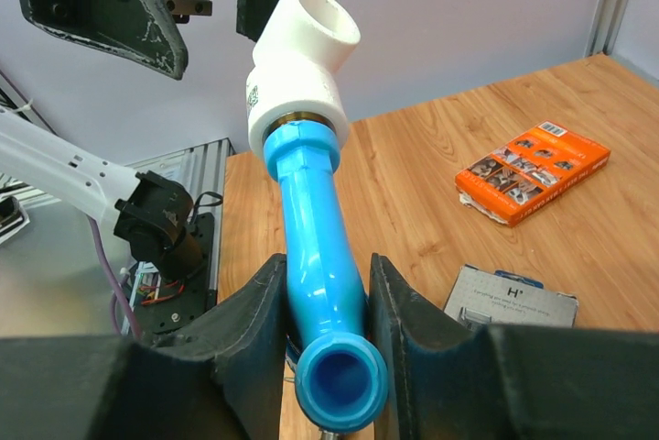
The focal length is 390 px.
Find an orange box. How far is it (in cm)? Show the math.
Position in the image: (533, 170)
Edge pixels: (474, 207), (581, 136)
Size in the image = √((581 − 474)² + (207 − 136)²) = 128 px
Actual size ≈ 18.0 cm
Distance from the camera = focal length × actual size ÷ size in the image = 390 × 18.0 ÷ 128 = 54.8 cm
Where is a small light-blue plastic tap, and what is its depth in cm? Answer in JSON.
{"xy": [311, 230], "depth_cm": 11.8}
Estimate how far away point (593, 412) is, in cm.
3.0
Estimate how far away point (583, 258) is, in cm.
44.1
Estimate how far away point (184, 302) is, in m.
0.513
